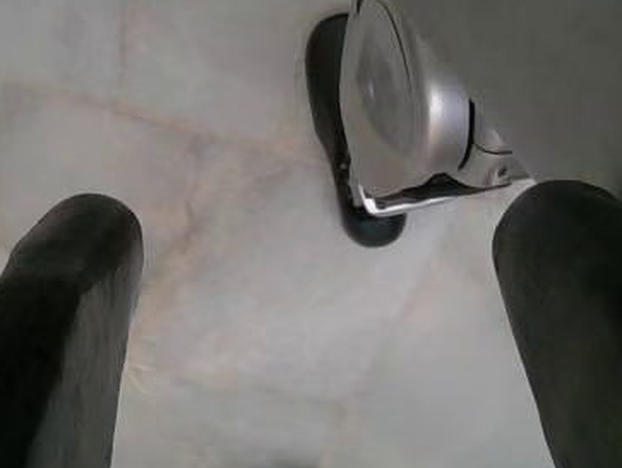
Distance, the spot at 245,342 to the spot at 542,359? (Unit: millimeters)
546mm
Figure out whether the spot at 245,342 or the spot at 5,26 is nearer the camera.
the spot at 5,26
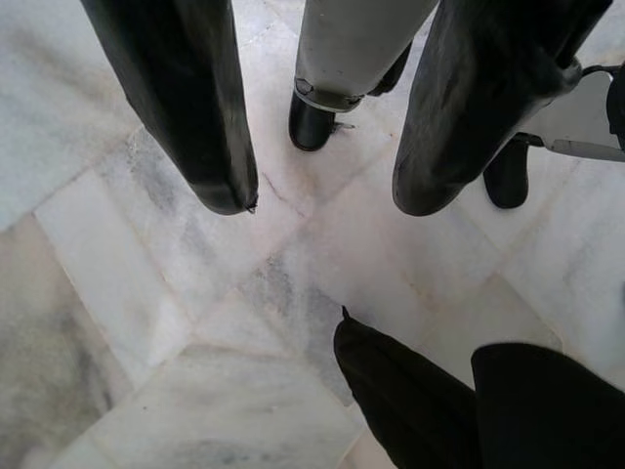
Distance, the spot at 605,137 to the spot at 225,307? (Unit: millimeters)
506mm
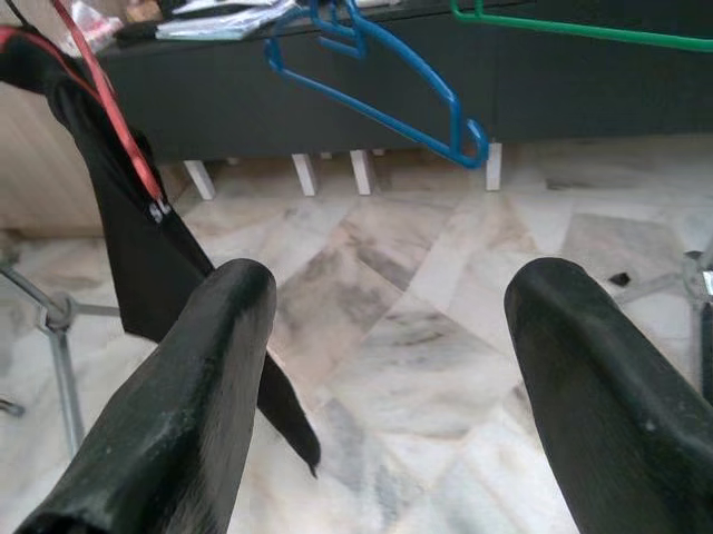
Distance, the spot at 59,97 to the spot at 267,460? (Unit: millimeters)
697mm
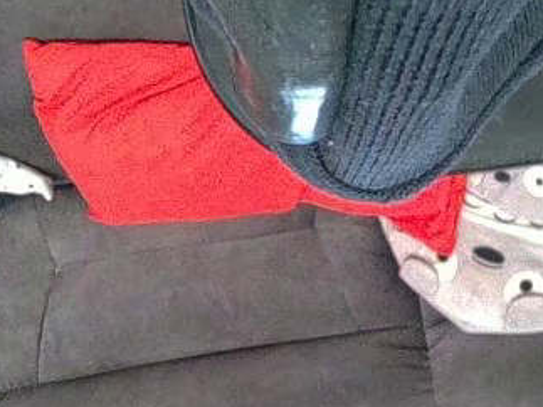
Distance, the spot at 343,286 to the spot at 444,66? (Unit: millimeters)
1007mm
